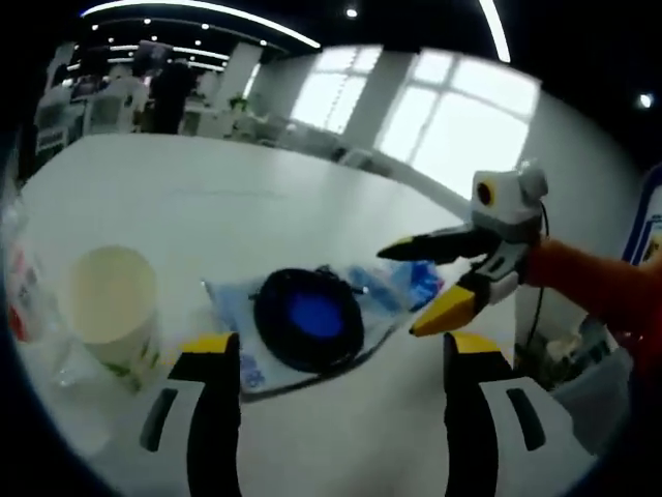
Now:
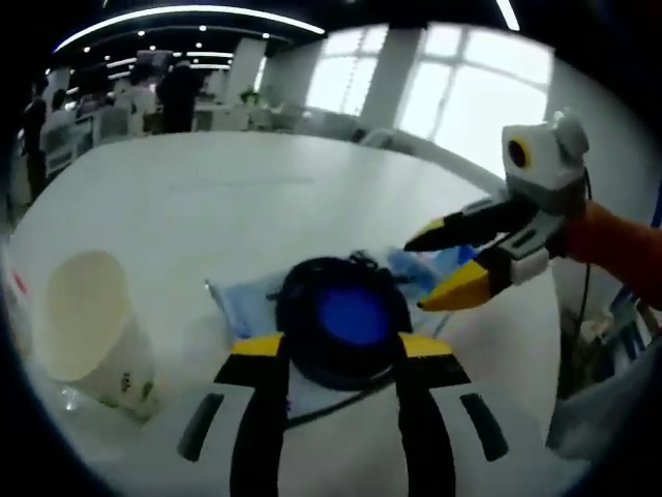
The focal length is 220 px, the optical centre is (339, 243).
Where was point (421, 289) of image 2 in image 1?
[374, 300]
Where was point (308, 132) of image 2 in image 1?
[290, 146]
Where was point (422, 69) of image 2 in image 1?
[409, 94]
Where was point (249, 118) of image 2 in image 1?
[234, 124]
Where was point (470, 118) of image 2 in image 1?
[449, 144]
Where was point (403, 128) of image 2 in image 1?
[383, 150]
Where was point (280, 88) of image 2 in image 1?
[269, 97]
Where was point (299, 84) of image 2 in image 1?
[288, 95]
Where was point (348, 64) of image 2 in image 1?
[337, 81]
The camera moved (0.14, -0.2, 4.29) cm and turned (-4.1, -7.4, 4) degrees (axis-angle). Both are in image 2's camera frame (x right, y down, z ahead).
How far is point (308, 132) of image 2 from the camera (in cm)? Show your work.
Same point in image 1: (290, 146)
Lens distortion: too large to triangulate
Depth ≈ 242.6 cm
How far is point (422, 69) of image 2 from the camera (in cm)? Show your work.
Same point in image 1: (409, 94)
Lens distortion: too large to triangulate
Depth ≈ 200.1 cm
